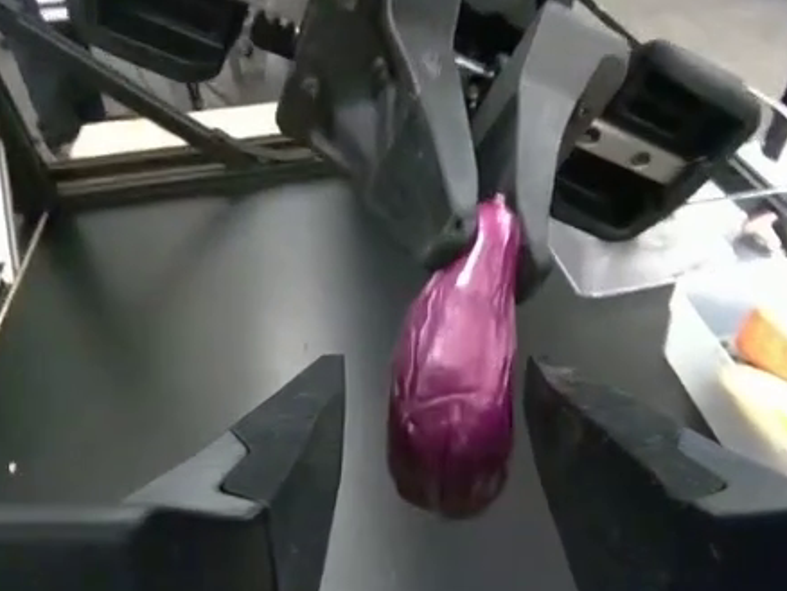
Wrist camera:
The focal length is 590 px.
Distance of the purple toy eggplant at 455,399 from the lens?
(1) 0.9in (2) 2.3in (3) 3.6in (4) 1.4in
(3)
